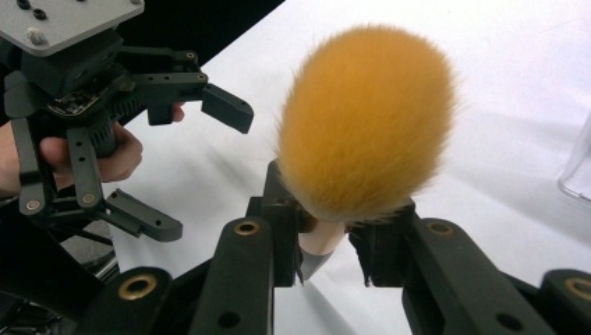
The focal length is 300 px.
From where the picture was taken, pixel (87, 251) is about 1296 millimetres away.
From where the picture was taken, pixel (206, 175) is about 322 millimetres away.
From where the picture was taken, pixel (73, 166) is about 162 millimetres away.
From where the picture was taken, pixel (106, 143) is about 218 millimetres away.
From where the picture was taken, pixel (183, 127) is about 396 millimetres away.
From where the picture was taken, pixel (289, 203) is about 81 millimetres away.
